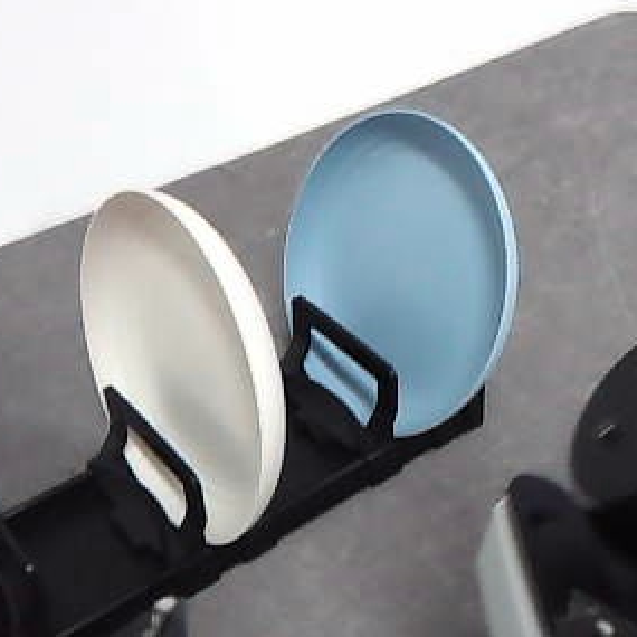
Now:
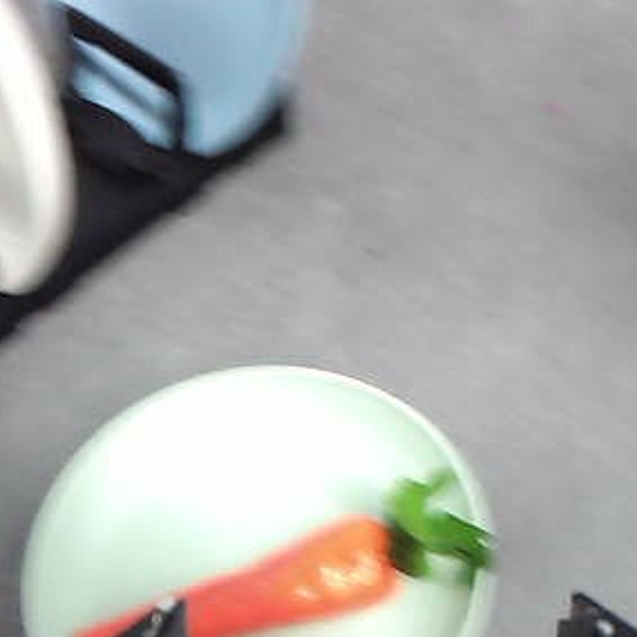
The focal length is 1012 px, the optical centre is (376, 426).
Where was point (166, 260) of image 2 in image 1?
[359, 529]
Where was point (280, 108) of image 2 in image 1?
[477, 401]
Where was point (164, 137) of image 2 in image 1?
[369, 418]
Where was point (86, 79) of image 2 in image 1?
[312, 361]
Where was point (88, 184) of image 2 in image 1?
[297, 452]
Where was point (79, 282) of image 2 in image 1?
[281, 543]
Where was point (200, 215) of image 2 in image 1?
[396, 493]
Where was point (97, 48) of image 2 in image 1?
[323, 335]
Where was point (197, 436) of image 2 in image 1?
out of view
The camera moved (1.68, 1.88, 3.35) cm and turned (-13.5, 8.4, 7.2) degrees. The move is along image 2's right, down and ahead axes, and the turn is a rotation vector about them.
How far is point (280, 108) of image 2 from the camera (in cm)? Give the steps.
Match in image 1: (477, 401)
Lens distortion: small
With the camera's turn undone = (477, 401) rotated by (13.5, -8.4, -7.2) degrees = (309, 154)
Disparity in y = 154 - 108 = 46 px
Pixels from centre = 154 - 426 = -272 px
Depth = (focal length * move down - pixels from centre * move ahead) / disparity = (1012 * 1.88 - (-272) * 3.35) / 46 = (1902.56 - (-911.2)) / 46 = 2813.76 / 46 = 61.2 cm
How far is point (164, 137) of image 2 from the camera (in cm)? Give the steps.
Match in image 1: (369, 418)
Lens distortion: small
With the camera's turn undone = (369, 418) rotated by (13.5, -8.4, -7.2) degrees = (200, 184)
Disparity in y = 184 - 137 = 47 px
Pixels from centre = 184 - 426 = -242 px
Depth = (focal length * move down - pixels from centre * move ahead) / disparity = (1012 * 1.88 - (-242) * 3.35) / 47 = (1902.56 - (-810.7)) / 47 = 2713.26 / 47 = 57.7 cm
